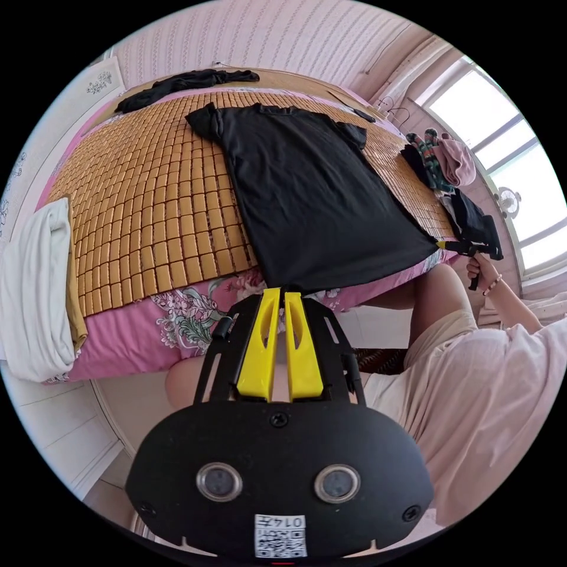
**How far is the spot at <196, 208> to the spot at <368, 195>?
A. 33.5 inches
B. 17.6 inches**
B.

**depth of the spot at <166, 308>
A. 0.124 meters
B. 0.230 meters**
B.

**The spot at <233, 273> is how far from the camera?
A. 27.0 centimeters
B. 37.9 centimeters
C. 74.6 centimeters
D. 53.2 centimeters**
A.

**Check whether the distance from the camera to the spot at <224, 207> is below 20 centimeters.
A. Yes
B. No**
B.

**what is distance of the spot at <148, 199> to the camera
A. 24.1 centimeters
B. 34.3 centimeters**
A.

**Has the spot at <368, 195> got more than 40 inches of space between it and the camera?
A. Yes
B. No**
B.

